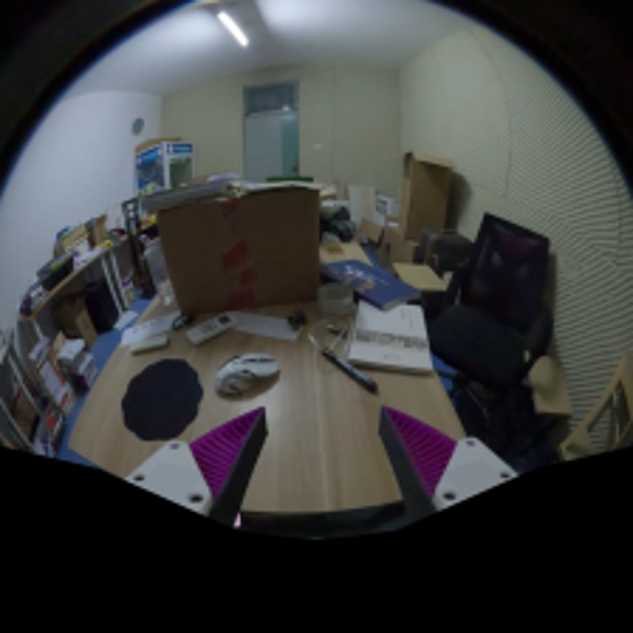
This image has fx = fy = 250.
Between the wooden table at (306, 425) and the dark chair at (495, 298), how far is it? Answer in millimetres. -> 1206 millimeters.
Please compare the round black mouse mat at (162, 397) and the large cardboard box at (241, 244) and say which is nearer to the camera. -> The round black mouse mat.
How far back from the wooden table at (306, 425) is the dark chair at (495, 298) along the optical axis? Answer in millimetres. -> 676 millimeters.
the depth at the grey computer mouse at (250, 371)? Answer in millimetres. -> 428 millimeters.
